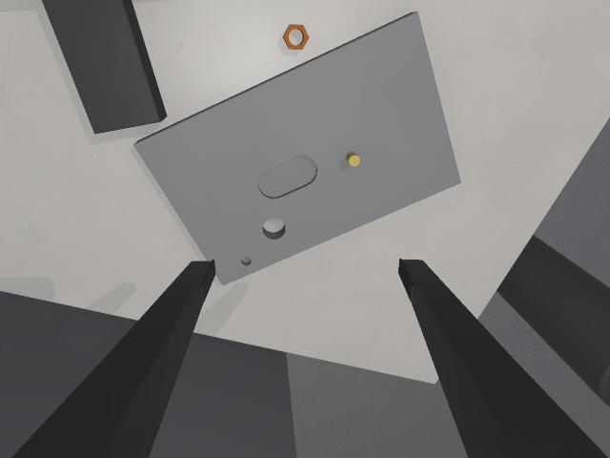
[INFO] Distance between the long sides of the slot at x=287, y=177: 2.1 cm
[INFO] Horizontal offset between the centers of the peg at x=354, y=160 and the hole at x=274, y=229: 7.0 cm
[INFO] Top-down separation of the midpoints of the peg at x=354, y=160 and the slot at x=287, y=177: 4.3 cm
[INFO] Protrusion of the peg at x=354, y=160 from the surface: 0.9 cm
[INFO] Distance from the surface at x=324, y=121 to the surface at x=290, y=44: 4.8 cm
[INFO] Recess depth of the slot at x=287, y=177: 0.4 cm
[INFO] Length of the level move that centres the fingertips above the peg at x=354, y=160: 4.3 cm
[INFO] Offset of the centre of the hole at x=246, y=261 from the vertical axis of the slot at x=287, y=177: 6.7 cm
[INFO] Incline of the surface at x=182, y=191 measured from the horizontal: 0 deg
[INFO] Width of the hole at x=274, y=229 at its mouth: 1.6 cm
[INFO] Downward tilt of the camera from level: 64 deg
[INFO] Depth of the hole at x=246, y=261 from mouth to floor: 0.4 cm
